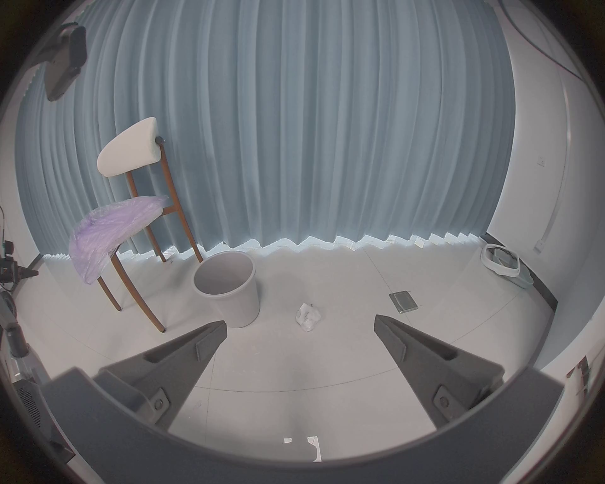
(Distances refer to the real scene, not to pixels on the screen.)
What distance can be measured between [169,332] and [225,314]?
0.302 meters

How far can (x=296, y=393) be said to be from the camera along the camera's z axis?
14.87 inches

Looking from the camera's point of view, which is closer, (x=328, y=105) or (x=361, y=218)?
(x=328, y=105)

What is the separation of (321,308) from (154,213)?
729 mm

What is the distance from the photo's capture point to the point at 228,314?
49.5 cm

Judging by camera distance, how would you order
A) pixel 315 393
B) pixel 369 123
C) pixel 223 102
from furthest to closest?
pixel 369 123
pixel 223 102
pixel 315 393

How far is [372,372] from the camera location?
418 millimetres

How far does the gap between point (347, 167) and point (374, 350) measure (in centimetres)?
81.2

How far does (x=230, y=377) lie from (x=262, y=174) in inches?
32.72

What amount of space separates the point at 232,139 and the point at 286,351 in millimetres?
904

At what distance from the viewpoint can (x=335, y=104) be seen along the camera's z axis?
58.8 cm

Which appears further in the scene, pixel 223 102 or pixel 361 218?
pixel 361 218

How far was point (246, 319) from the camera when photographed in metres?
0.548

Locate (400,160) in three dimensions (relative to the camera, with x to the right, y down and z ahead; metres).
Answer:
(0.507, -0.428, 0.733)

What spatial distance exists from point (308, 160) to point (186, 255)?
0.910m

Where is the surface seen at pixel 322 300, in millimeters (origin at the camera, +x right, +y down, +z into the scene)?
(81, 248, 675)

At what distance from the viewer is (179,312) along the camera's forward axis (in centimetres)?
57.9

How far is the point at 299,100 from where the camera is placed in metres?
0.554

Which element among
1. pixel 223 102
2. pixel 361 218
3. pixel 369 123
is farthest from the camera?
pixel 361 218

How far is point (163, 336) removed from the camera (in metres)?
0.471

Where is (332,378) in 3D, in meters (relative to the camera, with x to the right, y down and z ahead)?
(0.088, 0.420, 0.414)

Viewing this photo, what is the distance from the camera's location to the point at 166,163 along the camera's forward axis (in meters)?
0.503

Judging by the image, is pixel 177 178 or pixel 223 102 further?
pixel 177 178
